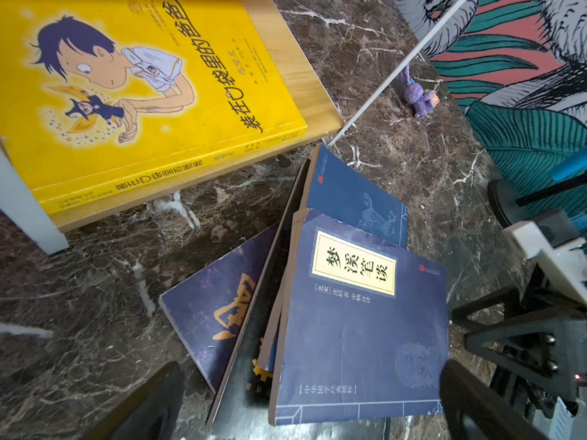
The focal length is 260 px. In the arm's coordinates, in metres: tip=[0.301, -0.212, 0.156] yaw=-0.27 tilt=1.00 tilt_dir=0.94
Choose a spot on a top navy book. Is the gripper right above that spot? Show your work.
Top navy book: at (344, 195)
Spot straight below the gripper: (239, 365)
Gap right in the picture ≈ 0.080 m
Gap up in the picture ≈ 0.135 m
Picture right, in the arm's axes = (cos(yaw), sin(yaw)) = (cos(-0.27), sin(-0.27)) = (0.964, -0.267)
Picture up, in the arm's axes = (-sin(yaw), cos(yaw)) = (0.267, 0.964)
Move = gap right × picture right + gap up × picture up = 0.080 × (0.964, -0.267) + 0.135 × (0.267, 0.964) = (0.113, 0.109) m
Target = tip + move = (0.301, -0.212) + (0.113, 0.109) = (0.414, -0.103) m
Length of the move = √(0.113² + 0.109²) = 0.157 m
Lined up (within 0.02 m)? 0.157 ≥ 0.02, so no
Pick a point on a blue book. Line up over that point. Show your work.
Blue book: at (206, 303)
Spot straight below the gripper: (239, 365)
Gap right in the picture ≈ -0.026 m
Gap up in the picture ≈ 0.036 m
Picture right, in the arm's axes = (cos(yaw), sin(yaw)) = (cos(-0.27), sin(-0.27)) = (0.964, -0.267)
Picture up, in the arm's axes = (-sin(yaw), cos(yaw)) = (0.267, 0.964)
Move = gap right × picture right + gap up × picture up = -0.026 × (0.964, -0.267) + 0.036 × (0.267, 0.964) = (-0.015, 0.042) m
Target = tip + move = (0.301, -0.212) + (-0.015, 0.042) = (0.286, -0.170) m
Length of the move = √((-0.015)² + 0.042²) = 0.045 m
Lined up before the move (within 0.02 m)? 0.045 ≥ 0.02, so no
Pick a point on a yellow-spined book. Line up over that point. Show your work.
Yellow-spined book: at (128, 93)
Spot straight below the gripper: (239, 365)
Gap right in the picture ≈ -0.101 m
Gap up in the picture ≈ 0.164 m
Picture right, in the arm's axes = (cos(yaw), sin(yaw)) = (cos(-0.27), sin(-0.27)) = (0.964, -0.267)
Picture up, in the arm's axes = (-sin(yaw), cos(yaw)) = (0.267, 0.964)
Move = gap right × picture right + gap up × picture up = -0.101 × (0.964, -0.267) + 0.164 × (0.267, 0.964) = (-0.054, 0.185) m
Target = tip + move = (0.301, -0.212) + (-0.054, 0.185) = (0.247, -0.027) m
Length of the move = √((-0.054)² + 0.185²) = 0.193 m
Lined up before the move (within 0.02 m)? 0.193 ≥ 0.02, so no
